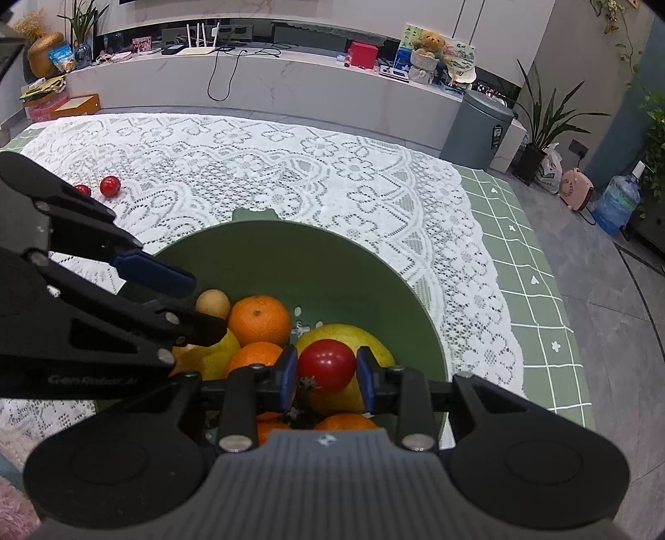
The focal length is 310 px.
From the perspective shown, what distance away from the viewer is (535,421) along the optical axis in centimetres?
5.5

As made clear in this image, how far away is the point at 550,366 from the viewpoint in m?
0.27

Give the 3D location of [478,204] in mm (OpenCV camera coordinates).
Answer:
(232, -115, 431)

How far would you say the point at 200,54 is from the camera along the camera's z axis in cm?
116.6

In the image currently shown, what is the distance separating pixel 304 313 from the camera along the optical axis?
0.24 m

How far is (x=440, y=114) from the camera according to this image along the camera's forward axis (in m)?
1.31

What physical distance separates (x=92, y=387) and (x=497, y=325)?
0.33 meters

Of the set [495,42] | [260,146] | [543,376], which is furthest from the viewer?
[495,42]

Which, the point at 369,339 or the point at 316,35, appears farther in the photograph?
the point at 316,35

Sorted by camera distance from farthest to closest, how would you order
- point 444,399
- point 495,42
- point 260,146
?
point 495,42 > point 260,146 > point 444,399

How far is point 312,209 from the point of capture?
0.35m

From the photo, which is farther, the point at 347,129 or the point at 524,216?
the point at 347,129

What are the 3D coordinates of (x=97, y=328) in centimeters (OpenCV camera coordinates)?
(-7.0, 1.5, 7.5)

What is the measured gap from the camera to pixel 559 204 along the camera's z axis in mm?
1470

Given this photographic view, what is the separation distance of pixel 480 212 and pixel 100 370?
0.47m

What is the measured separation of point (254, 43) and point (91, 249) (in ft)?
5.95

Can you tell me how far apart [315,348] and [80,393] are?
104 mm

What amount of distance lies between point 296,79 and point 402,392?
1559mm

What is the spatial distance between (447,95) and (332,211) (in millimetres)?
1347

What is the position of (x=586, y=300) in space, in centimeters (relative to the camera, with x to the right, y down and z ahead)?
(111.4, 8.8, 99.7)

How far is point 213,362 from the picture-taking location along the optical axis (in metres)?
0.17

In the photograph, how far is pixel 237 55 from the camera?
1.18m

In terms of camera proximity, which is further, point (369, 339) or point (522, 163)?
point (522, 163)
